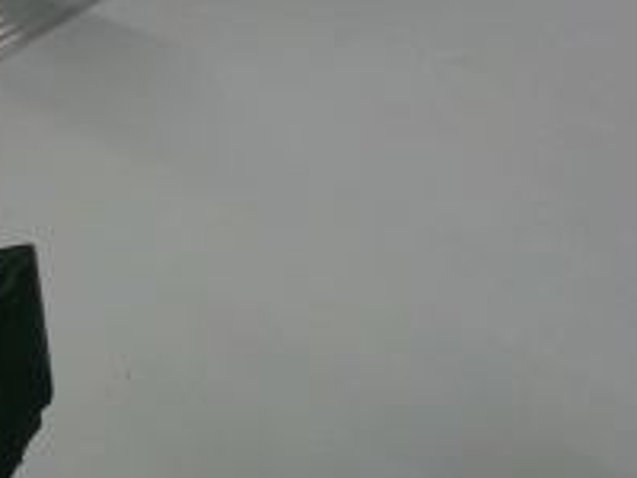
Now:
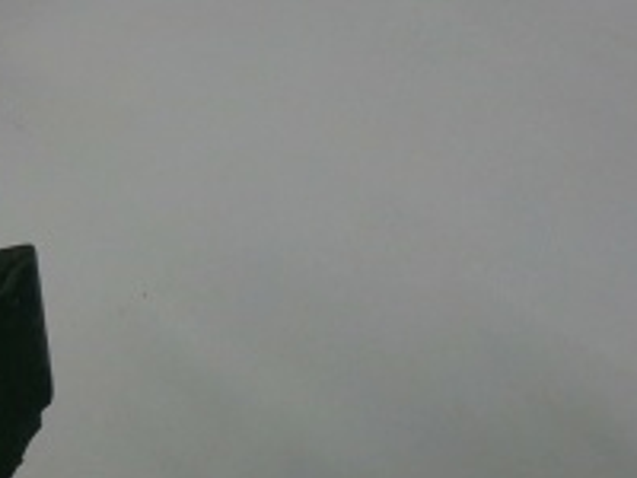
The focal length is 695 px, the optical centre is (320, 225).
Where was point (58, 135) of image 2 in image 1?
[48, 217]
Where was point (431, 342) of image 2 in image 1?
[414, 410]
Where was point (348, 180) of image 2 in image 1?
[329, 250]
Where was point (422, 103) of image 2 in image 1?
[398, 170]
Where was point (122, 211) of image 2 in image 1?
[111, 292]
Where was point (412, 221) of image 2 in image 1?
[392, 289]
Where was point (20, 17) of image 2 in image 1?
[10, 102]
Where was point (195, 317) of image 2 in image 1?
[184, 394]
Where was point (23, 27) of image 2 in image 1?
[13, 111]
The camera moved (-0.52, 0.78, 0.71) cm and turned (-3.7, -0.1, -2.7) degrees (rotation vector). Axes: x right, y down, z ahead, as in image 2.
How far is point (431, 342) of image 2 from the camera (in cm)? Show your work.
In image 1: (414, 410)
Lens distortion: small
Corrected for the turn = (414, 410) rotated by (3.7, 0.1, 2.7) degrees = (406, 367)
Disparity in x = 406 − 431 = -25 px
Pixels from centre = 406 − 320 = 86 px
Depth = (focal length × move right − pixels from centre × move ahead) / disparity = (695 × (-0.52) − 86 × 0.71) / (-25) = (-361.4 − 61.06) / (-25) = -422.46 / (-25) = 16.9 cm
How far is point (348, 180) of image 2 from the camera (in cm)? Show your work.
In image 1: (329, 250)
Lens distortion: small
Corrected for the turn = (329, 250) rotated by (3.7, 0.1, 2.7) degrees = (330, 206)
Disparity in y = 206 − 180 = 26 px
Pixels from centre = 206 − 225 = -19 px
Depth = (focal length × move down − pixels from centre × move ahead) / disparity = (695 × 0.78 − (-19) × 0.71) / 26 = (542.1 − (-13.49)) / 26 = 555.59 / 26 = 21.4 cm
